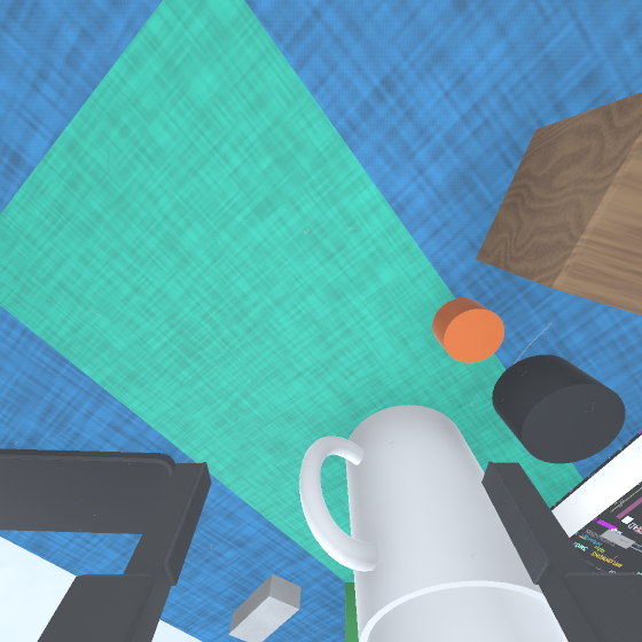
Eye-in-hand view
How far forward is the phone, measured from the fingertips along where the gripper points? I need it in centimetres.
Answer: About 6.5 centimeters.
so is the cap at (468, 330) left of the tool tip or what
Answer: No.
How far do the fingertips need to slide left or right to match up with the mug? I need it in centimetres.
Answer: Right: 3.1 centimeters.
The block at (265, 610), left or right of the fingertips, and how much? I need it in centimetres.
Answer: Left: 5.6 centimeters.
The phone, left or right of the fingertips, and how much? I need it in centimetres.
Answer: Left: 18.1 centimeters.
